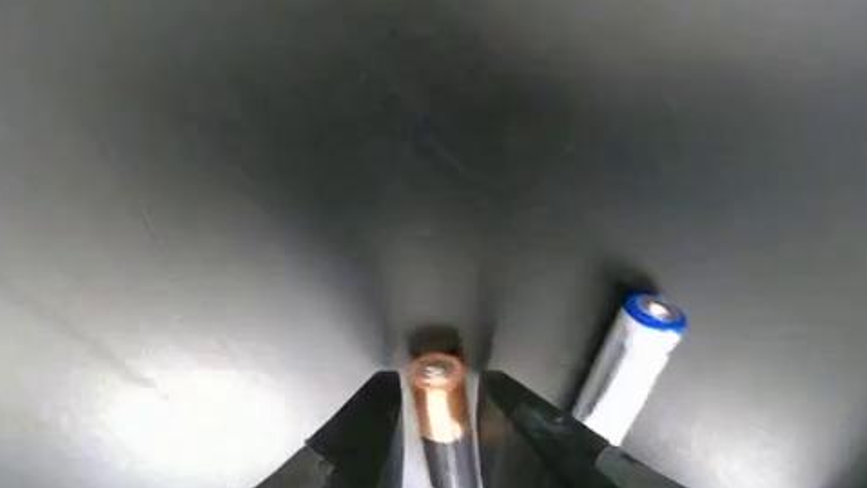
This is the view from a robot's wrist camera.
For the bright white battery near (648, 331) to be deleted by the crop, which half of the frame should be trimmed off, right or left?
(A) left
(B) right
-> B
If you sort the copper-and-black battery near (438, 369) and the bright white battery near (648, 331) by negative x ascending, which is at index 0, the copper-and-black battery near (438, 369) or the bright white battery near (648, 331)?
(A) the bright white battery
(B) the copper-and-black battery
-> A
